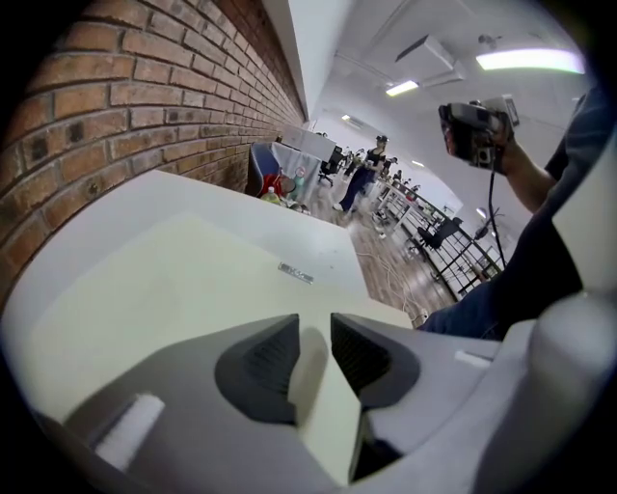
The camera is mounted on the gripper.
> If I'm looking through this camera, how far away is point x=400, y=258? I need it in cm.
221.4 cm
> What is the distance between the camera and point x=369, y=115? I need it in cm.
305.5 cm
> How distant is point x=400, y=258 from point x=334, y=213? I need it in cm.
137.6 cm
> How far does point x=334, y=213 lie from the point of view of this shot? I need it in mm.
2483 mm
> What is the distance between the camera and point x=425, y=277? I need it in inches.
81.6 in
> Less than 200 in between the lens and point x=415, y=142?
yes
